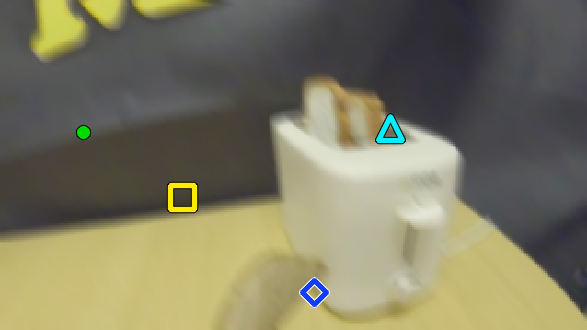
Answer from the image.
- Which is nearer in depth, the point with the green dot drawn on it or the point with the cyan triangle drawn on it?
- The point with the cyan triangle drawn on it.
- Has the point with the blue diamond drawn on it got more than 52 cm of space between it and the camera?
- No.
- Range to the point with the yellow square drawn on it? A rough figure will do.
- About 46 cm.
